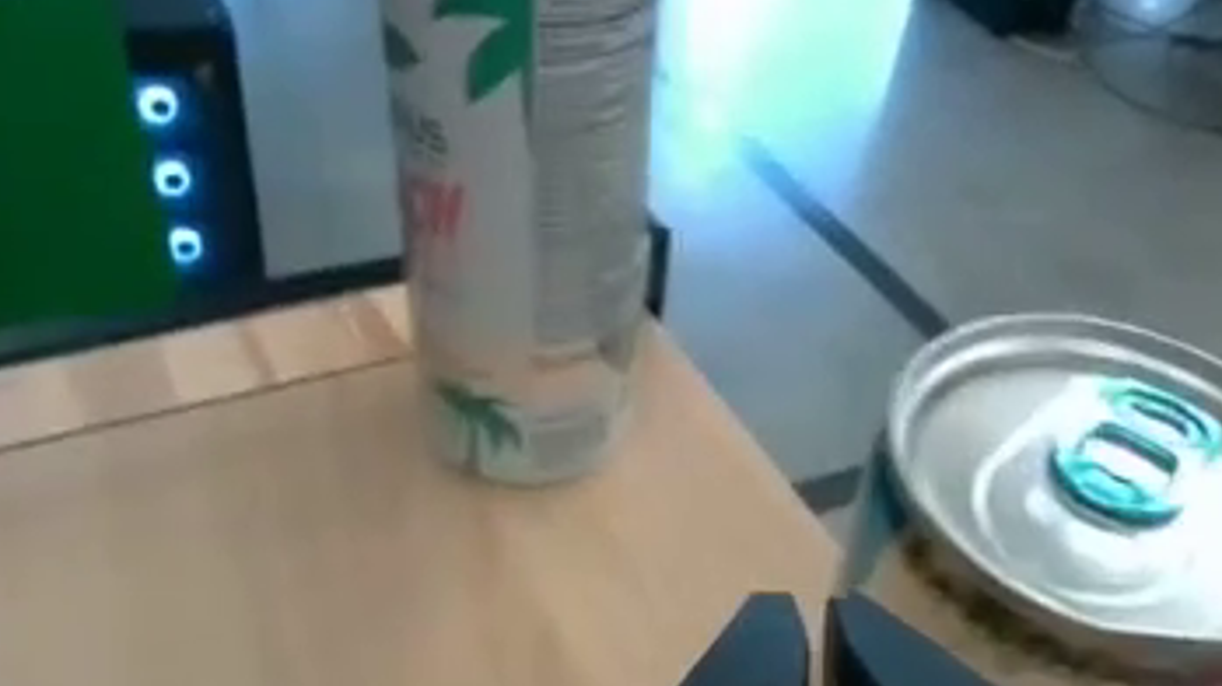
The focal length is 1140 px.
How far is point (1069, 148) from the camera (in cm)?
268.3
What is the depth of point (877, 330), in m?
2.05
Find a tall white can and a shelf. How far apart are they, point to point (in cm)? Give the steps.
Tall white can: pixel (519, 155), depth ≈ 22.9 cm
Shelf: pixel (215, 645), depth ≈ 25.2 cm
Offset in the image plane ≈ 12.5 cm
Depth offset = 25.2 − 22.9 = 2.3 cm
Straight-line distance = √(offset in the image plane² + depth offset²) = √(12.5² + 2.3²) = 12.7 cm
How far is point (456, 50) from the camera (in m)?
0.21
